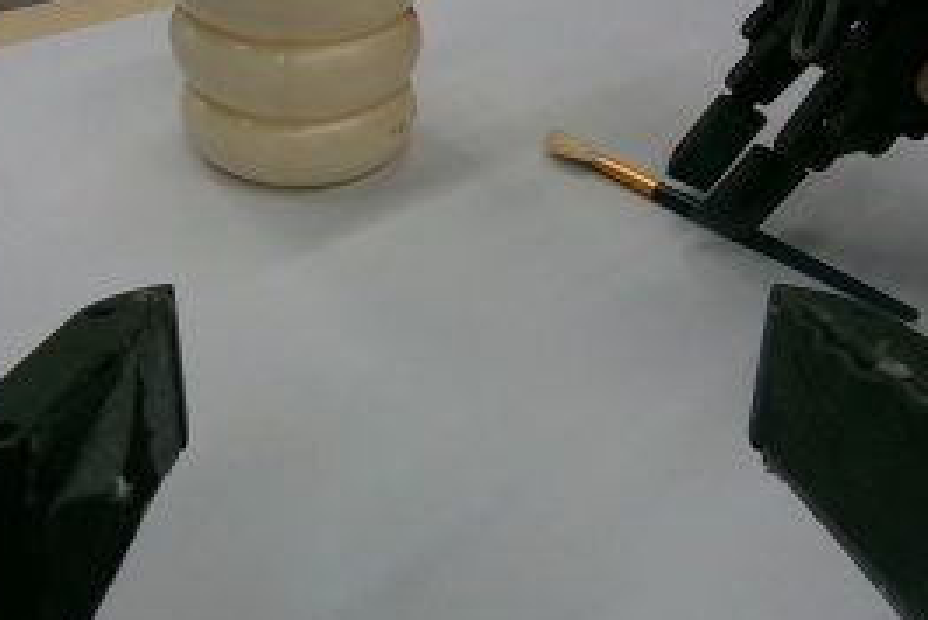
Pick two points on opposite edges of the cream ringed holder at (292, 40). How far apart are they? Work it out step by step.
Actual size ~ 9.7 cm
Edges: (169, 33), (418, 33)
Size in the image = 418 - 169 = 249 px
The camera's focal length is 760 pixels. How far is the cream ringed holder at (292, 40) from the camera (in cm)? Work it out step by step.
Distance from the camera = focal length * actual size / size in the image = 760 * 9.7 / 249 = 29.6 cm
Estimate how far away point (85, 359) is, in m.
0.08
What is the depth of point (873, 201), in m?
0.34
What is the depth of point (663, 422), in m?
0.24
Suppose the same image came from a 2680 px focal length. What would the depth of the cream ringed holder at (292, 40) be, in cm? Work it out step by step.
Distance from the camera = focal length * actual size / size in the image = 2680 * 9.7 / 249 = 104.4 cm
